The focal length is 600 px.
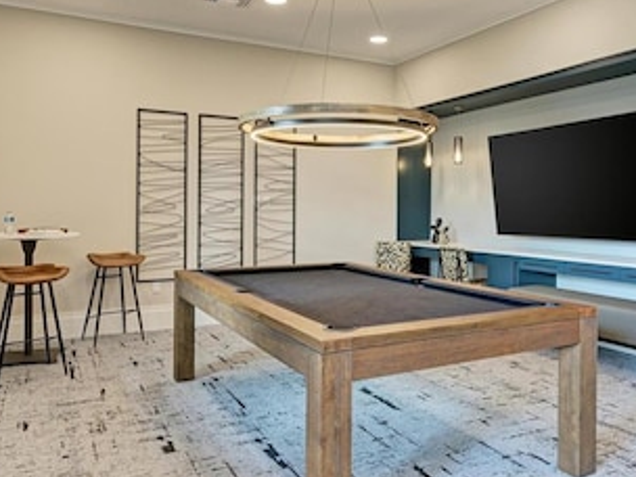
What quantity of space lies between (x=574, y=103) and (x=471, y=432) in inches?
128

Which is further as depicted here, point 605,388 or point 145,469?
point 605,388

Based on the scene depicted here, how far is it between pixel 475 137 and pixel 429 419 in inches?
147

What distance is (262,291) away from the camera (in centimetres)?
339

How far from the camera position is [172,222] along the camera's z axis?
18.9 feet

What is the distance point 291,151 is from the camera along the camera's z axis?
626 centimetres

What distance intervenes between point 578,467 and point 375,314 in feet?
3.54

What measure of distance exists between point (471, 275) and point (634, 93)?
7.35 feet

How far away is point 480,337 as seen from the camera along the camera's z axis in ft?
7.82

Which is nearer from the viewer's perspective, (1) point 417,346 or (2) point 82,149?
(1) point 417,346

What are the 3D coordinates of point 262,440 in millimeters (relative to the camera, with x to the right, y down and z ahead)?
(-257, 986, 3060)

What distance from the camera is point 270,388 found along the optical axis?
3912 mm

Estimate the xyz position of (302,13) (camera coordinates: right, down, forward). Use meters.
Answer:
(-0.12, -1.96, 5.14)

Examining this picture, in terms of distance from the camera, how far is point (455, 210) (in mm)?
6533

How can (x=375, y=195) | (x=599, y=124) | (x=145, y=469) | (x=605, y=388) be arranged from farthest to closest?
(x=375, y=195)
(x=599, y=124)
(x=605, y=388)
(x=145, y=469)

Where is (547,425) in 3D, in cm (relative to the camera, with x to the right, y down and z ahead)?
(123, 99, 317)

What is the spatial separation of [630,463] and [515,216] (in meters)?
3.09

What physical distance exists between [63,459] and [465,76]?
4.46 meters

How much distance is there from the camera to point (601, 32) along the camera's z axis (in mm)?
4113

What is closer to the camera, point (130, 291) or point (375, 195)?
point (130, 291)

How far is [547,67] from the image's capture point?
15.1ft

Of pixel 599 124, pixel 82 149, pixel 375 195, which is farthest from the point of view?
pixel 375 195

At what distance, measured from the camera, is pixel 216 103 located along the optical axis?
233 inches
